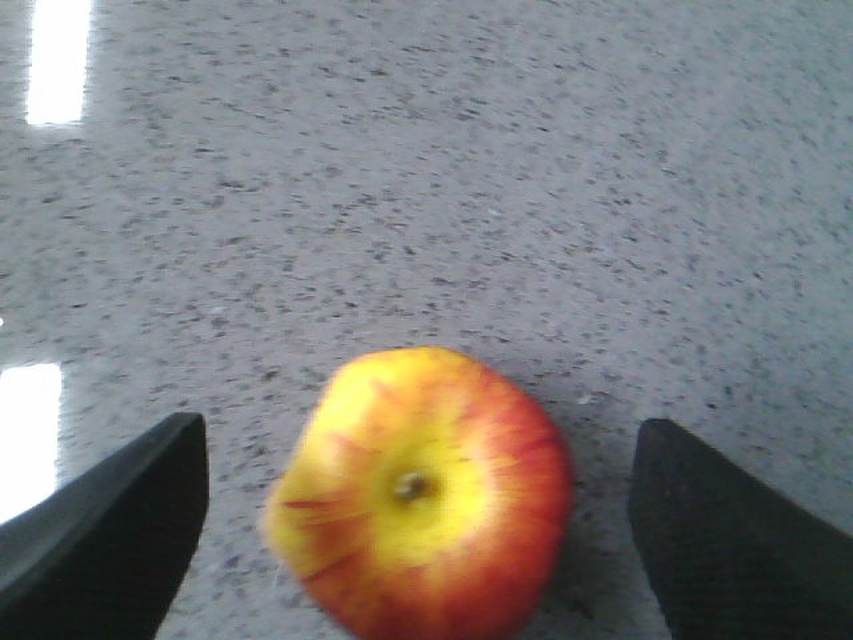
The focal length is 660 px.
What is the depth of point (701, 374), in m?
0.212
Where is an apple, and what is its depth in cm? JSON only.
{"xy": [427, 499], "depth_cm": 13.7}
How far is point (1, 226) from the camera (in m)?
0.222
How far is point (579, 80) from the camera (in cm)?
24.9
